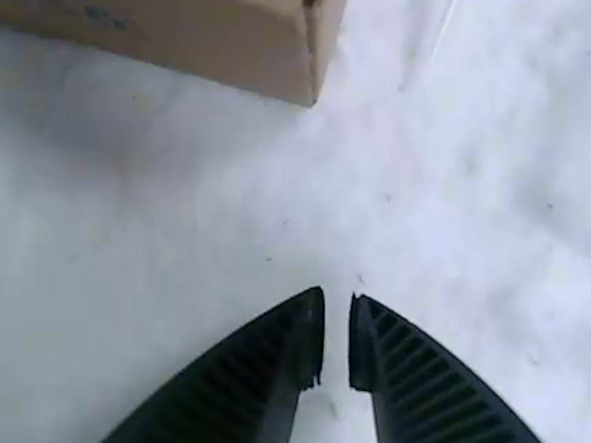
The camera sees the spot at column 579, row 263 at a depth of 146 mm.
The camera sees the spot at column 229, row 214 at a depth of 154 mm.
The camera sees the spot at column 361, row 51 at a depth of 154 mm.
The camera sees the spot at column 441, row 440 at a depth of 92 mm.
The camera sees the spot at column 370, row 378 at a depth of 117 mm.
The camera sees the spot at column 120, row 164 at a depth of 157 mm.
